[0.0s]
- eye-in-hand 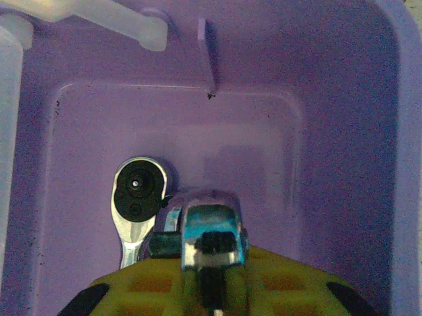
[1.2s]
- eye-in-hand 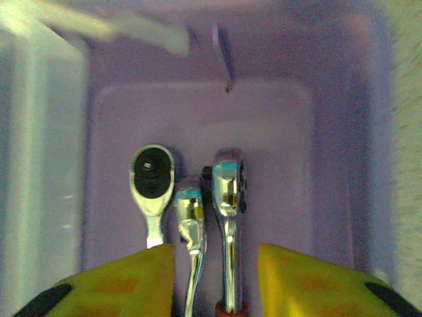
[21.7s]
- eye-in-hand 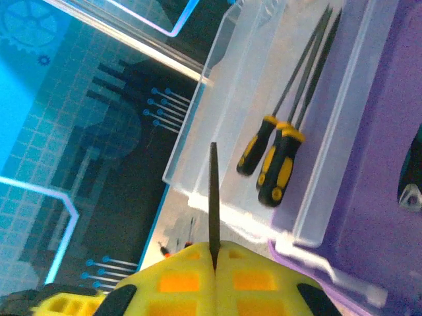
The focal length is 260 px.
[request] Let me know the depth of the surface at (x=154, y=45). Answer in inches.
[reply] 30.5 inches
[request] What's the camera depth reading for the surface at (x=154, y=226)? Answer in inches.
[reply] 31.4 inches
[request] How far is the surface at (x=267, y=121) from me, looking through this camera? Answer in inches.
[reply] 9.3 inches
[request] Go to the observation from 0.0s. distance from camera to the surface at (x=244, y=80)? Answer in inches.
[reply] 5.2 inches
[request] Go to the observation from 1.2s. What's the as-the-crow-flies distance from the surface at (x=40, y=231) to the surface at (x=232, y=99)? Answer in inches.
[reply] 6.1 inches
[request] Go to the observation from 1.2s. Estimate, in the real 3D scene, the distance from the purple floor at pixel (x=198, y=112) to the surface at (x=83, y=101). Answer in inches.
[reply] 3.2 inches
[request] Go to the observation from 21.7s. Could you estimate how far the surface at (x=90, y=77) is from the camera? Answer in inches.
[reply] 28.9 inches
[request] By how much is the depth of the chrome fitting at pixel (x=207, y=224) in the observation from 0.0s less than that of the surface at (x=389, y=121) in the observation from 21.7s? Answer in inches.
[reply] 6.2 inches
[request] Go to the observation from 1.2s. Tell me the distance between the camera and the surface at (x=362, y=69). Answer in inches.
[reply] 5.6 inches
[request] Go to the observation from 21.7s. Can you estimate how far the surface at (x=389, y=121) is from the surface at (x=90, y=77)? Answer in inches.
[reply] 29.4 inches
